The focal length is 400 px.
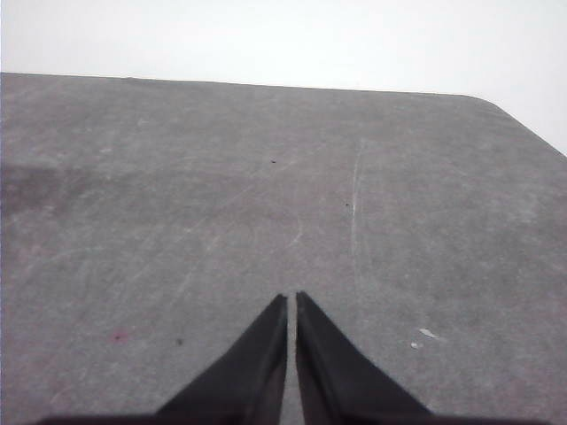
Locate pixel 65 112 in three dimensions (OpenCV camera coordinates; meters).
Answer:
(-0.297, -0.130, 0.530)

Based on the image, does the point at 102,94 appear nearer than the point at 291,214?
No

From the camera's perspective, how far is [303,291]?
28.6 cm

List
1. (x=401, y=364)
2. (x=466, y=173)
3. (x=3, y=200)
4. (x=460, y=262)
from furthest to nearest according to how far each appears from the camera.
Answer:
(x=466, y=173)
(x=3, y=200)
(x=460, y=262)
(x=401, y=364)

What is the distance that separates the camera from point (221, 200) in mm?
379

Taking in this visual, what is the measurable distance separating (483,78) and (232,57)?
17.02 inches

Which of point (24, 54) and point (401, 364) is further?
point (24, 54)

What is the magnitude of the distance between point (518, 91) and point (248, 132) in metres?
0.502

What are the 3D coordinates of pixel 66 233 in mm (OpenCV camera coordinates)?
(-180, 18, 322)

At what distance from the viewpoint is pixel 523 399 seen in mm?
226

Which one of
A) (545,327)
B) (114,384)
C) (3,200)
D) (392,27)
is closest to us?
(114,384)

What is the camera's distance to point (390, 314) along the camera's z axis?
273mm

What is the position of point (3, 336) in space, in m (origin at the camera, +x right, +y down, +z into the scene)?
(-0.170, 0.074, 0.237)

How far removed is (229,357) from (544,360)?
0.798 ft

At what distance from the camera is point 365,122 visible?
1.889 feet

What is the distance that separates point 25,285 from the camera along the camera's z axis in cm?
27.2

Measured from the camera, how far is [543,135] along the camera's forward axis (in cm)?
74.4

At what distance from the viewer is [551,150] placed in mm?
534

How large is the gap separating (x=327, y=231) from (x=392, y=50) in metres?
0.454

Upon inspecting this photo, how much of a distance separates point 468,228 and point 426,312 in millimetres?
125

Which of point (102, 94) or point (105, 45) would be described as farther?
point (105, 45)

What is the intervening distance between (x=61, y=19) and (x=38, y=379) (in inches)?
24.23

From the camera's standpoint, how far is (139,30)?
0.647m
